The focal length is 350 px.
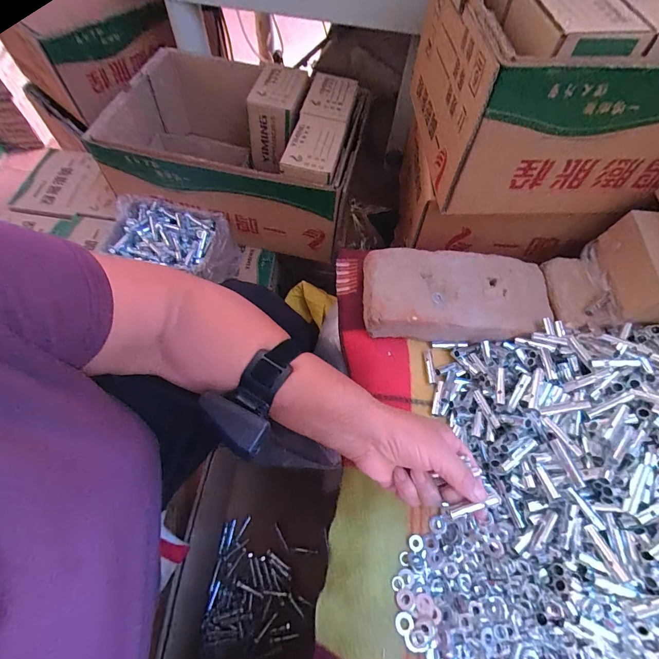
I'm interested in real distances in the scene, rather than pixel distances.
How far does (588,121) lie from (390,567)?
479 millimetres

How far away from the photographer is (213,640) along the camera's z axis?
25.48 inches

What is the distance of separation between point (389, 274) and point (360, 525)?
284 millimetres

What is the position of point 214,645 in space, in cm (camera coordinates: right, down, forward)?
(-21.0, 57.6, 64.5)

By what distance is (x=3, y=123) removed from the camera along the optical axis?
129.8 cm

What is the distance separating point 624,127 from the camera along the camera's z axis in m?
0.358

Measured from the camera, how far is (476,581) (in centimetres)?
33.1

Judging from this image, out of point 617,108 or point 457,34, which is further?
point 457,34

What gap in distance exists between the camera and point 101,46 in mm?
751

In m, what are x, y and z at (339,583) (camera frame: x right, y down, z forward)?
(0.010, 0.248, 0.347)

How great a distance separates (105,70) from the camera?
78.0cm

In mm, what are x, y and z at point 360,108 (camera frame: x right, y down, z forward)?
(52, -374, 599)

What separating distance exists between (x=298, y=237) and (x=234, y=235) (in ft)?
0.414

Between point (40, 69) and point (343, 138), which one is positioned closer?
point (343, 138)

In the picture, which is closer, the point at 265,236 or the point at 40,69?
the point at 265,236

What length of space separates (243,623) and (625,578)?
64.6 cm

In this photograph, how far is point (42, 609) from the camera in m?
0.216

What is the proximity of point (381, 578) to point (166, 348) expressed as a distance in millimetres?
298

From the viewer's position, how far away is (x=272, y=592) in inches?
26.77

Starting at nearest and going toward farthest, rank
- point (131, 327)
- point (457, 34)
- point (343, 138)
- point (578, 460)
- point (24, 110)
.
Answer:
point (131, 327), point (578, 460), point (457, 34), point (343, 138), point (24, 110)

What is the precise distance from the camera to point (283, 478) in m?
0.793

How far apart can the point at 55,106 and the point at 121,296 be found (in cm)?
91.1

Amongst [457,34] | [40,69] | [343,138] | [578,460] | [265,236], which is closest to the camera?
[578,460]
